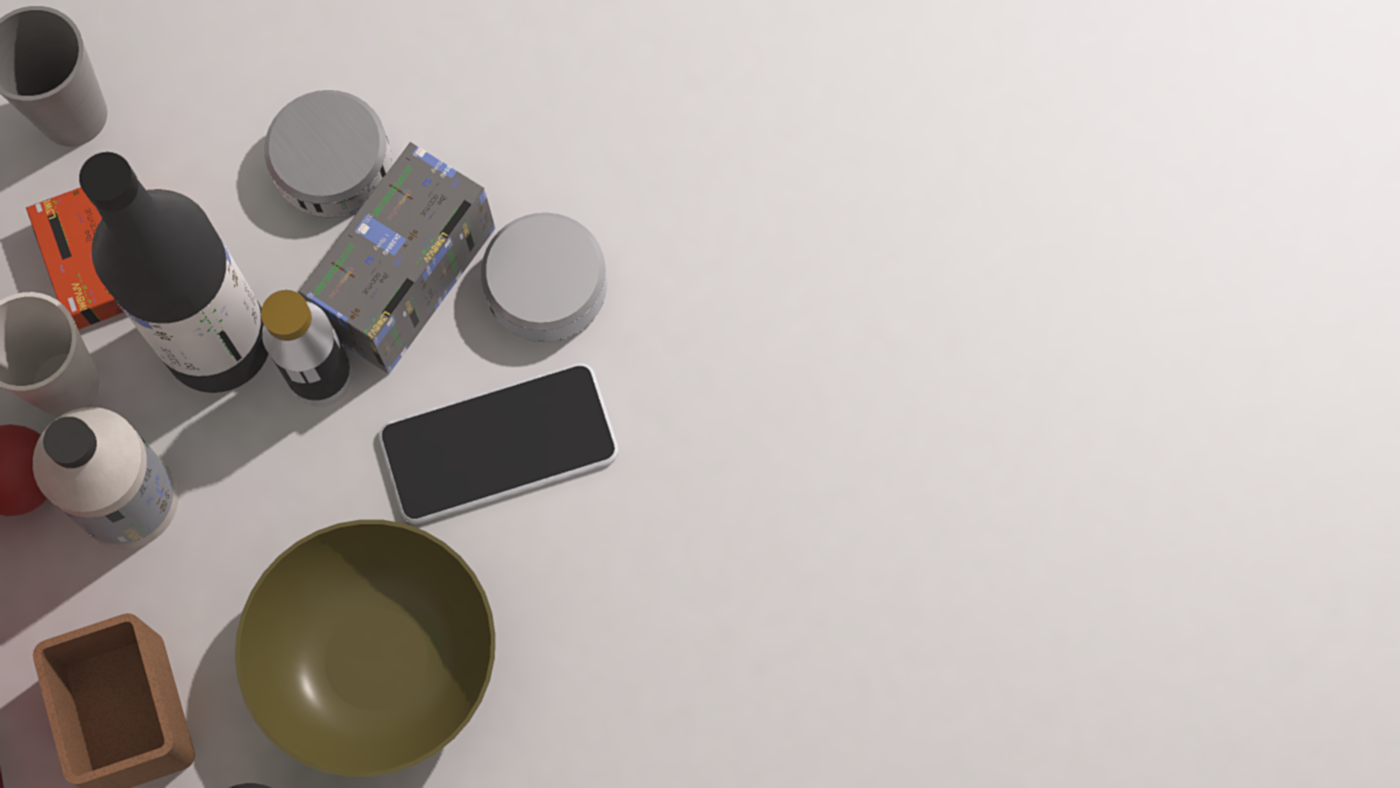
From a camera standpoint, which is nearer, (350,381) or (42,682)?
(42,682)

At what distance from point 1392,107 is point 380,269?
71.9cm

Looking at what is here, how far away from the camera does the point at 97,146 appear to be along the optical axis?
166.9 centimetres

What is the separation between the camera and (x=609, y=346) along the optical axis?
5.317ft

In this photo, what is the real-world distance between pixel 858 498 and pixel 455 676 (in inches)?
11.58

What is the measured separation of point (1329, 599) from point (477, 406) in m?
0.58

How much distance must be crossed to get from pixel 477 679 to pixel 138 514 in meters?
0.24

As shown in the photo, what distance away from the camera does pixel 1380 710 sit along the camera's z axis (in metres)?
1.54

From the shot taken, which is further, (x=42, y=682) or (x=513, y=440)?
(x=513, y=440)

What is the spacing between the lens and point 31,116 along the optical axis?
1605 millimetres

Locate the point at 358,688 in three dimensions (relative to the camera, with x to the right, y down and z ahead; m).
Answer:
(-0.225, 0.194, 1.551)

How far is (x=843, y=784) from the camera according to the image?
153.2cm

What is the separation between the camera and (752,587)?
157.0 centimetres

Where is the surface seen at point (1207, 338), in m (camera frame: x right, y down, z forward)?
(0.348, -0.038, 1.616)

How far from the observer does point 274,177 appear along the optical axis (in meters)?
1.63

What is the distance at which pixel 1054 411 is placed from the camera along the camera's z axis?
1.60 metres
